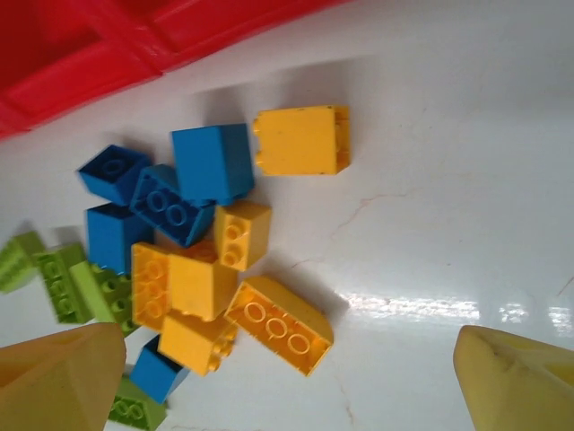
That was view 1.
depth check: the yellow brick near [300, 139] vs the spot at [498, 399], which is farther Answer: the yellow brick near [300, 139]
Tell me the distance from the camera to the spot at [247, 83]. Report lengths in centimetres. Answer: 20.1 centimetres
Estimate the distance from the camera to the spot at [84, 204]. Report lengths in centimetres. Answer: 27.8 centimetres
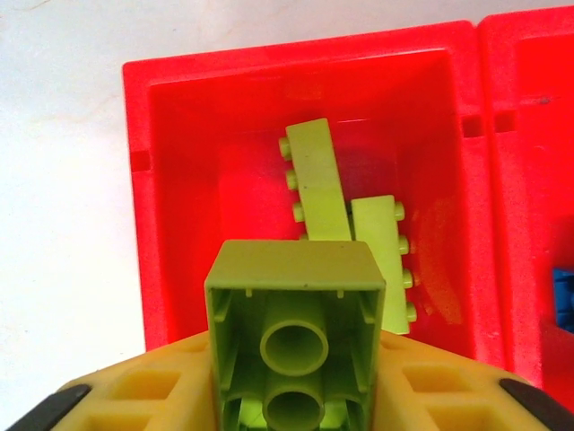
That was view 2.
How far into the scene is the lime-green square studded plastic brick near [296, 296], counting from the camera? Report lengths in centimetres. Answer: 7.2 centimetres
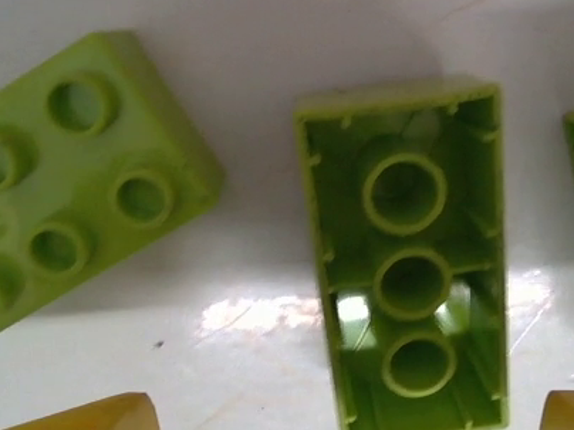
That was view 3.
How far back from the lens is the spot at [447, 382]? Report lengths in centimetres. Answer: 10.2 centimetres
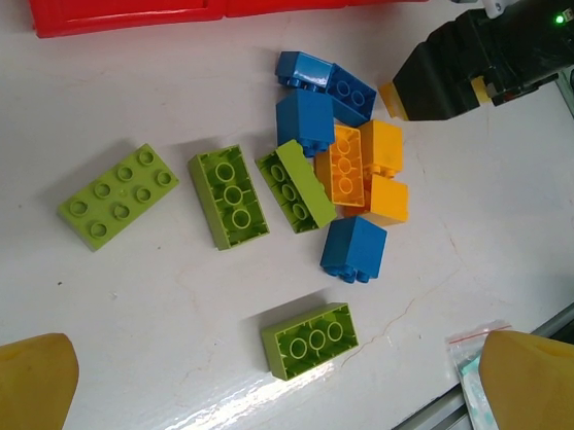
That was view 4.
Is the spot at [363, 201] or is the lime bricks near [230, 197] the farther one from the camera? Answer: the spot at [363, 201]
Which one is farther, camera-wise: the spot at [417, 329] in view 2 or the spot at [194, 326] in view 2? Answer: the spot at [417, 329] in view 2
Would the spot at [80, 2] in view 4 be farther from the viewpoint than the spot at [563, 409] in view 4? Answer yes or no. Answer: yes
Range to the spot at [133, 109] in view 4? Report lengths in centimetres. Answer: 25.8 centimetres
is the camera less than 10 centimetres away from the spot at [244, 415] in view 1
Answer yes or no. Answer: no
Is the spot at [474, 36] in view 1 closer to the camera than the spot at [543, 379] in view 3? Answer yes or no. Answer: no
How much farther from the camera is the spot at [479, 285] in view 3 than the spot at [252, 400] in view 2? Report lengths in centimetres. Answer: 2.4 centimetres
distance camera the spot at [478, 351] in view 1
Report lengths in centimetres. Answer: 8.4 centimetres
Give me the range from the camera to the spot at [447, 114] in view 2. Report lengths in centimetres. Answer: 11.7 centimetres
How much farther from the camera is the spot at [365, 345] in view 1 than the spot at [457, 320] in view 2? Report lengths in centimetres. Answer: 9.4 centimetres
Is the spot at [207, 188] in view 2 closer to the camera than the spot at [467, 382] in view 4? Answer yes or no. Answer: yes
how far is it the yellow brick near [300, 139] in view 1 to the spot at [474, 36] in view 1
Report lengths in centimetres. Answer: 8.9 centimetres
